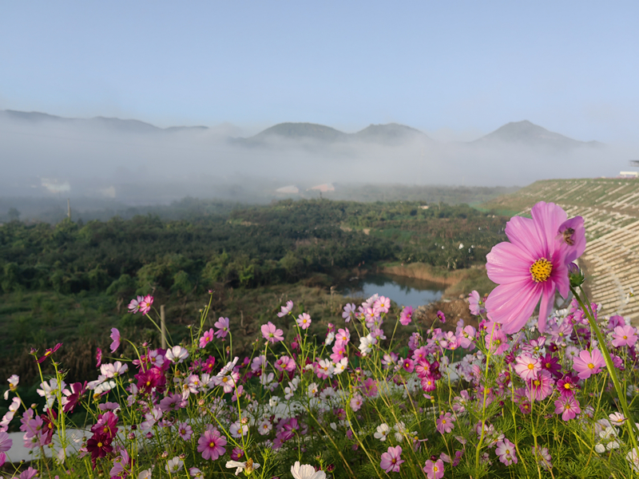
Need the pink cosmos flower at 530,267's length.
a: 8 cm
b: 5 cm
a

The pink petal at 513,304 is how far from the camera?
a: 7 cm
b: 48 cm
c: 13 cm
d: 25 cm
d

Tell me how far into the scene the pink cosmos flower at 530,267 sits, measured from the camera.
a: 7 cm
b: 48 cm
c: 25 cm
d: 13 cm
c

